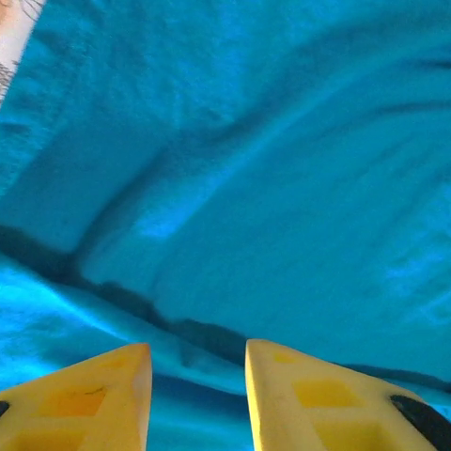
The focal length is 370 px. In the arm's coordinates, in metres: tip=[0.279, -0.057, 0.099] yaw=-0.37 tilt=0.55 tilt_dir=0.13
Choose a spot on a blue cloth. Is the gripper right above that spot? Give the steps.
Blue cloth: at (206, 176)
Spot straight below the gripper: (110, 271)
Offset right in the image ~ 0.049 m
Offset up in the image ~ 0.040 m
Image right, in the arm's axes = (cos(yaw), sin(yaw)) = (cos(-0.37), sin(-0.37)) = (0.932, -0.362)
Image up, in the arm's axes = (-sin(yaw), cos(yaw)) = (0.362, 0.932)
Move = offset right * image right + offset up * image up = 0.049 * (0.932, -0.362) + 0.040 * (0.362, 0.932) = (0.060, 0.020) m
New position = tip + move = (0.279, -0.057) + (0.060, 0.020) = (0.339, -0.037) m
Length of the move = sqrt(0.060**2 + 0.020**2) = 0.063 m
Lined up (within 0.02 m)? 0.063 >= 0.02, so no
